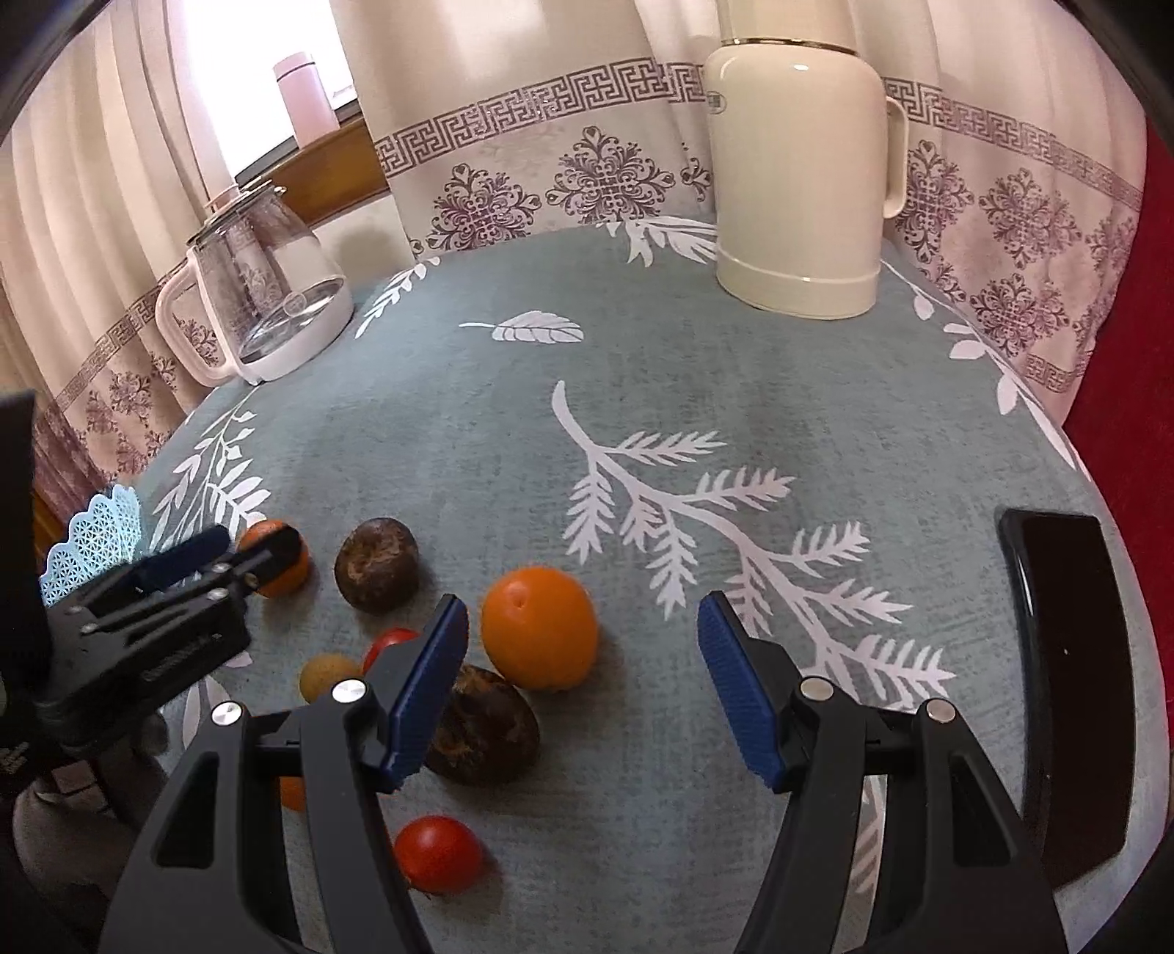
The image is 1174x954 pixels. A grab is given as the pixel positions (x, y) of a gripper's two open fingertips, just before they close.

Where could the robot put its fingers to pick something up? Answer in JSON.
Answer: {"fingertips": [[338, 626], [431, 521]]}

